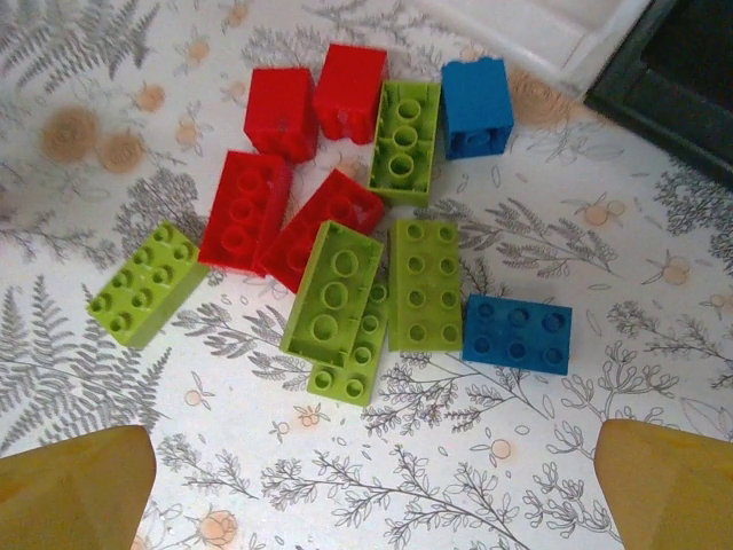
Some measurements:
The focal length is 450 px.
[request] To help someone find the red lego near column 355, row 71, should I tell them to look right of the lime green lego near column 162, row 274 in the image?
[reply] yes
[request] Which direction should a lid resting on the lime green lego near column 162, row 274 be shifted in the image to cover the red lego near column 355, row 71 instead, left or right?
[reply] right
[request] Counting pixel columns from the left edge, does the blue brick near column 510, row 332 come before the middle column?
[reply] no
